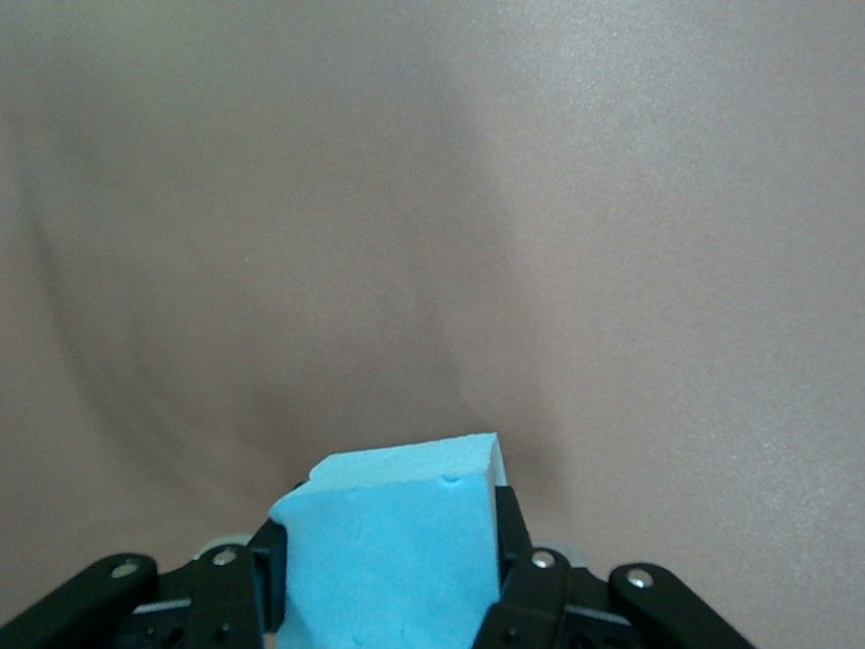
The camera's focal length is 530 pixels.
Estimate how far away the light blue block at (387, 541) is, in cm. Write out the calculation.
Actual span ≈ 4.9 cm
Edges: (288, 541), (496, 541)
Span in the image = 496 - 288 = 208 px
Depth = focal length × actual span / span in the image = 530 × 4.9 / 208 = 12.5 cm
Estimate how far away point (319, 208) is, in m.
0.195
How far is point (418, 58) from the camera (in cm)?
18.7
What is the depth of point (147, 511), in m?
0.208
